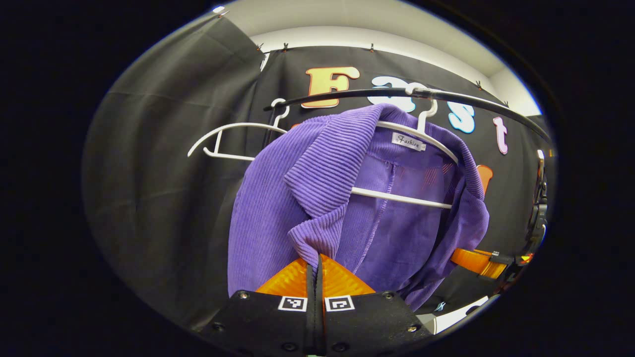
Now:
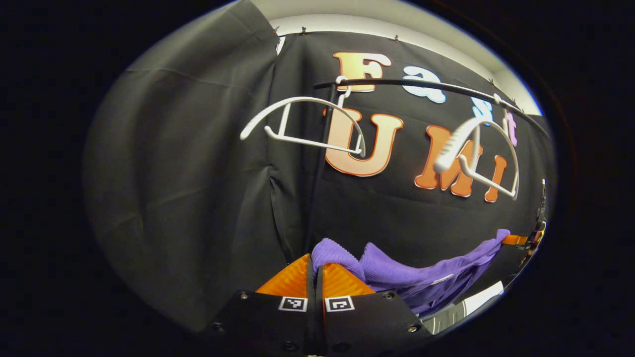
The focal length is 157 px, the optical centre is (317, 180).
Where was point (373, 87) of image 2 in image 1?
[336, 101]
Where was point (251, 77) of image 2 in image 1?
[231, 97]
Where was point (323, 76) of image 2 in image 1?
[294, 93]
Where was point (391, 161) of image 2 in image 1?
hidden
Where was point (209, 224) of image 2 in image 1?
[190, 219]
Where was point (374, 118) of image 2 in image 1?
hidden
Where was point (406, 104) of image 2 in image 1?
hidden
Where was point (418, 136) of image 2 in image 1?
hidden
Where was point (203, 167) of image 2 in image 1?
[187, 173]
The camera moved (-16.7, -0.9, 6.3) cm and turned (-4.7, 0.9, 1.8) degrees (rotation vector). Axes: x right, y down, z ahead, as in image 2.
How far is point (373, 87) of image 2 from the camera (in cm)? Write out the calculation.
Match in image 1: (336, 101)
Lens distortion: too large to triangulate
Estimated depth ≈ 52.4 cm
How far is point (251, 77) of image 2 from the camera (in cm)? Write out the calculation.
Match in image 1: (231, 97)
Lens distortion: too large to triangulate
Estimated depth ≈ 46.8 cm
